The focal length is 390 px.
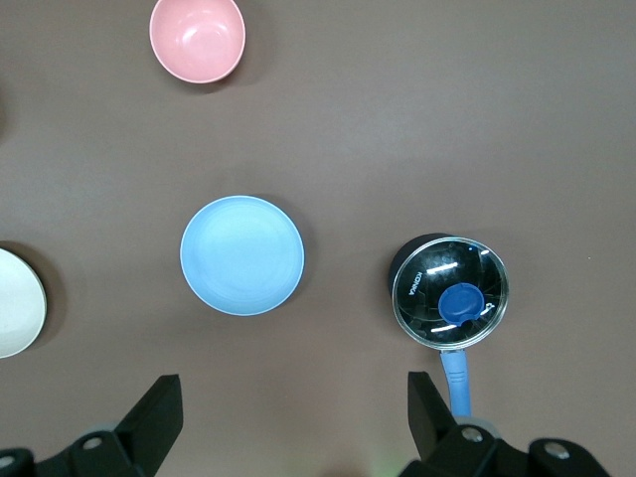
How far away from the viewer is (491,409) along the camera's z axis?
678mm

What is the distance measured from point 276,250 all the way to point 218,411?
317mm

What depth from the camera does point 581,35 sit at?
579mm

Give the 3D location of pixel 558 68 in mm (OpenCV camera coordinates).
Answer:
(368, -265, 587)

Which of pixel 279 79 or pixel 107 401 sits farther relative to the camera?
pixel 107 401

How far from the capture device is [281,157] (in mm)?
619

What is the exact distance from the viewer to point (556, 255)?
63.3 cm

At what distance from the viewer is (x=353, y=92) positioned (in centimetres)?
60.1

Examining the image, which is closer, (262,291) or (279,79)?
(279,79)

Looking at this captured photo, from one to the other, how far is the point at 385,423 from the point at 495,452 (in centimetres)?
65.5

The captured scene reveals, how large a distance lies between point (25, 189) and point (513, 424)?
0.936m

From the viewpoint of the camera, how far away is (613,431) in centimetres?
68.0

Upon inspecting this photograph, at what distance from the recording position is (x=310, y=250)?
64.3 centimetres

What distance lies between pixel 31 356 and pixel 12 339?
5.5 cm

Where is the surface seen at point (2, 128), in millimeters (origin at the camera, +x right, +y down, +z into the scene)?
(-518, -181, 621)

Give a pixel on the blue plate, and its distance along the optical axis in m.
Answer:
[242,254], 0.643 m

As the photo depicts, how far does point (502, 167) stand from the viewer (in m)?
0.613

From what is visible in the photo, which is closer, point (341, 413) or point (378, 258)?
point (378, 258)
